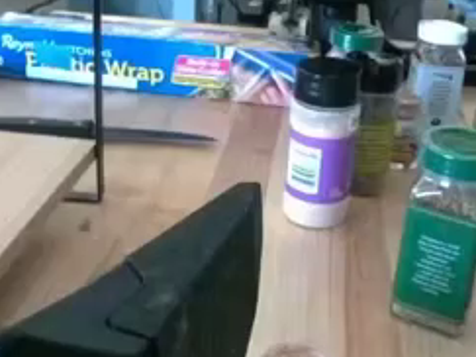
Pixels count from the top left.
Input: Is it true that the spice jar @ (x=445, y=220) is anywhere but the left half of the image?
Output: Yes
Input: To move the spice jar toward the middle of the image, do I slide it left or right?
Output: Left
